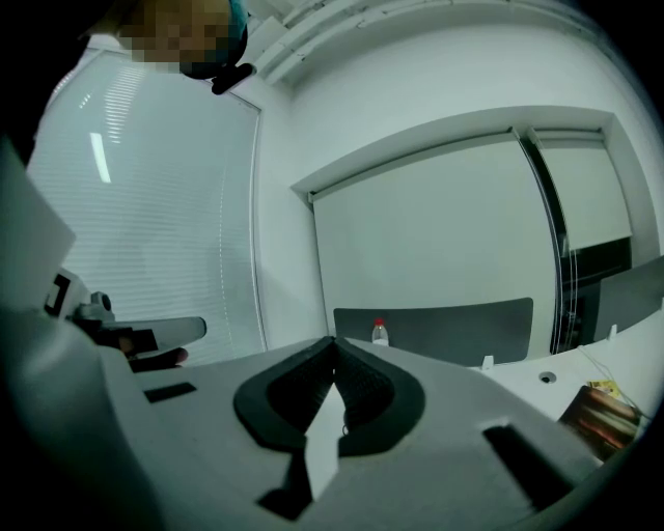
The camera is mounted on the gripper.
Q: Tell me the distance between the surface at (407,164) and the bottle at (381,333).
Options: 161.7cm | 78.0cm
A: 78.0cm
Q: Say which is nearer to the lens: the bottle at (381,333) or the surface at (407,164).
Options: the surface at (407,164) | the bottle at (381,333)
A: the bottle at (381,333)
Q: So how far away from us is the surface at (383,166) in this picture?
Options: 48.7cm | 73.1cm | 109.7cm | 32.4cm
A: 73.1cm
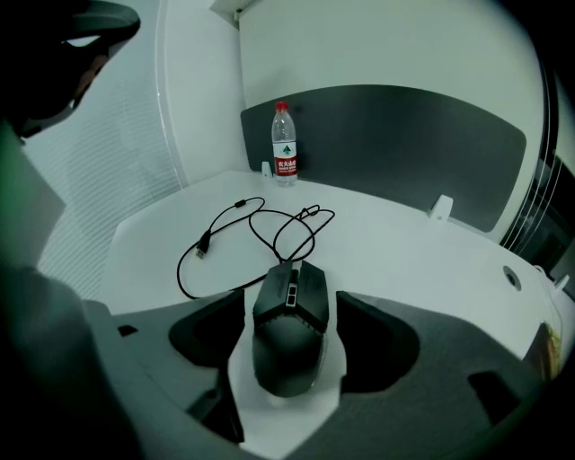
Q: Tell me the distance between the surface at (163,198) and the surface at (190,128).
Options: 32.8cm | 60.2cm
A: 32.8cm
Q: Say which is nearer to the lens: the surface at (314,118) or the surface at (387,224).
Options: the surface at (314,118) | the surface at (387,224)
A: the surface at (387,224)
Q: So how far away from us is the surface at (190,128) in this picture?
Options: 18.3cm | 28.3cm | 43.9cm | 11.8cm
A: 43.9cm
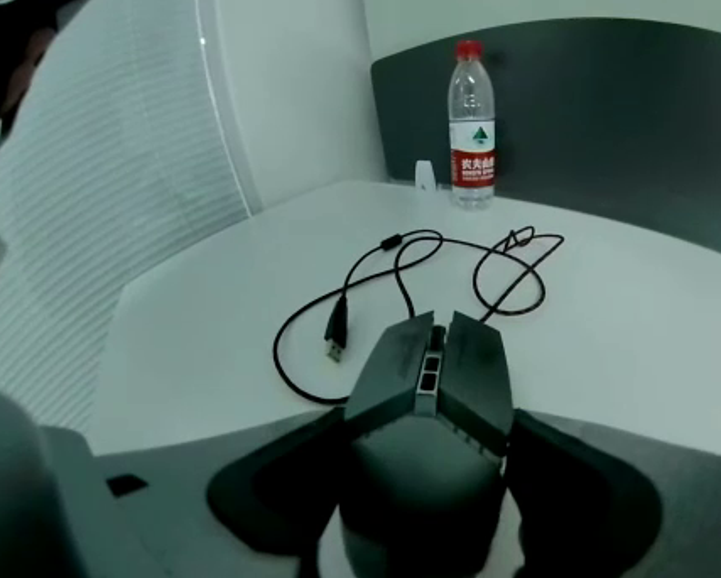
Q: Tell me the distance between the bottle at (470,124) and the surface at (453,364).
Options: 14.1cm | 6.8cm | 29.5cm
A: 29.5cm
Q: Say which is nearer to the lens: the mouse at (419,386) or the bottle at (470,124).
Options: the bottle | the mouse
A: the mouse
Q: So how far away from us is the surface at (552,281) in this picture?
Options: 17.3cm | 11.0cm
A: 17.3cm
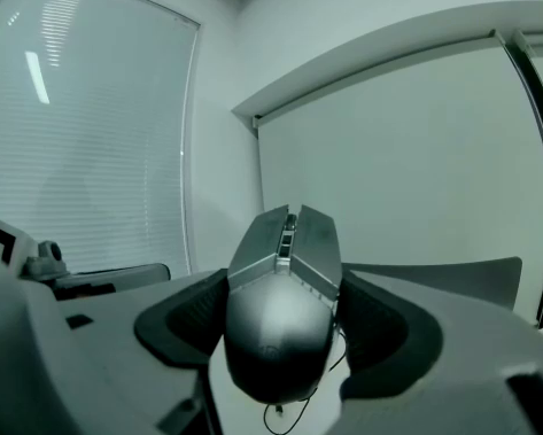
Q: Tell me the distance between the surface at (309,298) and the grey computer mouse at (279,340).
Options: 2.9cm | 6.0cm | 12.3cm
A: 2.9cm
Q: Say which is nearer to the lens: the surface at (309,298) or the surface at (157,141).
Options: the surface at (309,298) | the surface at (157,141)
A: the surface at (309,298)
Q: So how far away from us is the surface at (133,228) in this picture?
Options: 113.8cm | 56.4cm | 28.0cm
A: 56.4cm
